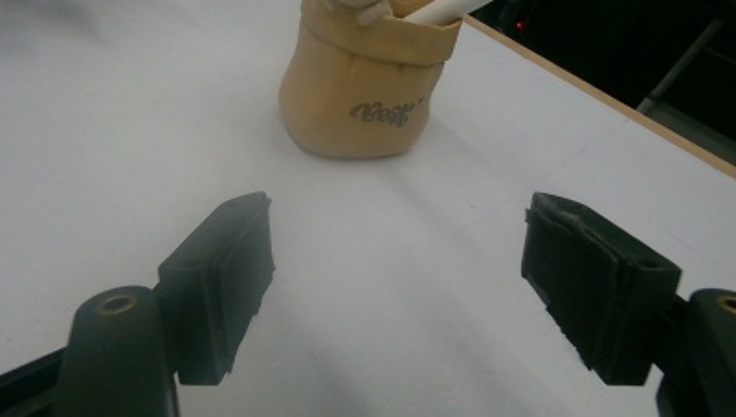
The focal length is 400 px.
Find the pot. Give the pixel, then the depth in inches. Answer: (x=364, y=78), 7.4 in
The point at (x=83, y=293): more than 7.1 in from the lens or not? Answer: Nope.
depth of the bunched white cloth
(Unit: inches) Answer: Not in view.
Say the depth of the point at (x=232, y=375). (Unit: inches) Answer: Around 5.0 in.
